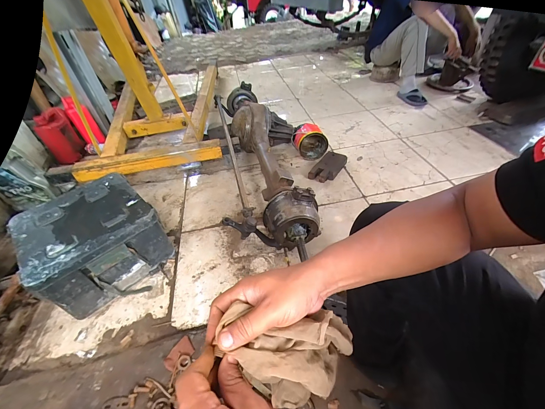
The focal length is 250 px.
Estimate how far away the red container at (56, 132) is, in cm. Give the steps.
Endpoints: (43, 112), (76, 162)
Real size ~ 31.2 cm
Apparent size = sqrt((76 - 43)**2 + (162 - 112)**2) = 60 px
Distance = focal length * real size / apparent size = 250 * 31.2 / 60 = 130.0 cm
